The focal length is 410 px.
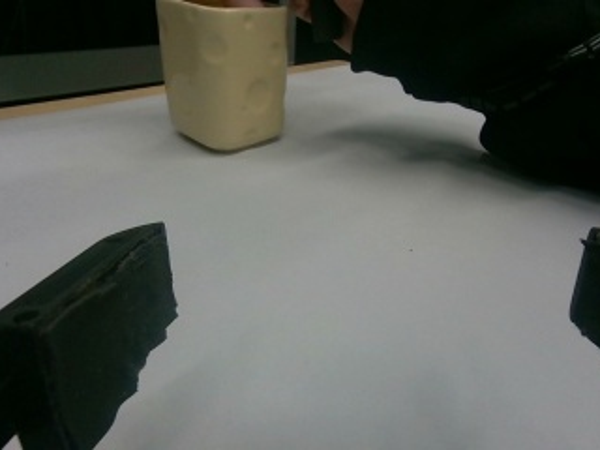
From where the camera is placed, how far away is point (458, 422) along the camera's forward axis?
0.156 meters

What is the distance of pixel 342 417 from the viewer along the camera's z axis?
158 mm

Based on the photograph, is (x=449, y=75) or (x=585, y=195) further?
(x=585, y=195)

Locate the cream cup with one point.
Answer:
(225, 72)

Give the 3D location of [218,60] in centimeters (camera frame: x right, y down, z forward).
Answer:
(-6.0, -12.2, 30.8)

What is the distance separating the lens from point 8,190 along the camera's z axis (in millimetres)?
288

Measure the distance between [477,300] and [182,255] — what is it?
16.6 centimetres

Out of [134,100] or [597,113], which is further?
[134,100]

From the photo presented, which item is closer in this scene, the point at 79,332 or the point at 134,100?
the point at 79,332

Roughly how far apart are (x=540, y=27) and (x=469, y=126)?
19.8cm

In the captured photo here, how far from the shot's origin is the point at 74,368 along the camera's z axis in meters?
0.064

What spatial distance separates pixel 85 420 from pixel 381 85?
0.579 meters

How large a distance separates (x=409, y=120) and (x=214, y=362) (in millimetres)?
368

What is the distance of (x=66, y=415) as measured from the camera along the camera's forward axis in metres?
0.063

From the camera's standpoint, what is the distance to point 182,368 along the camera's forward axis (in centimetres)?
17.5

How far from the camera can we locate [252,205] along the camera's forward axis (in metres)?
0.288

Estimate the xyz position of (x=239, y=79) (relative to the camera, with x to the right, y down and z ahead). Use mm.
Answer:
(-46, -113, 320)

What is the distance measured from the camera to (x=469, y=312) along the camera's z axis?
20.8 cm
